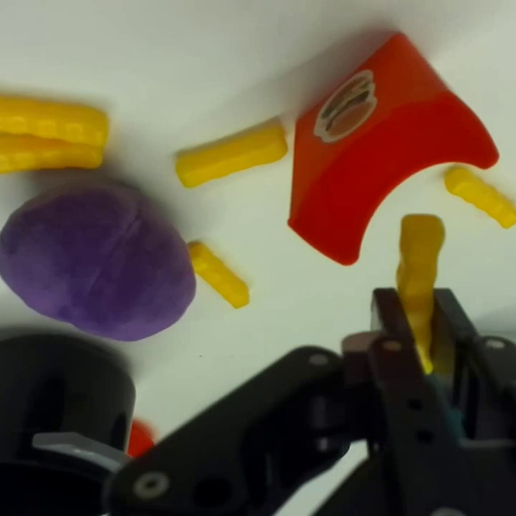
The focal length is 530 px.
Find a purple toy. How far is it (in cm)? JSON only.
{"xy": [94, 266], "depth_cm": 22.6}
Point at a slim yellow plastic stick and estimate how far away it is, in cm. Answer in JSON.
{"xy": [422, 226], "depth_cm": 15.8}
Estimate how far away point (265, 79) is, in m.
0.229
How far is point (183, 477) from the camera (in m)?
0.086
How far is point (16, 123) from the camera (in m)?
0.220
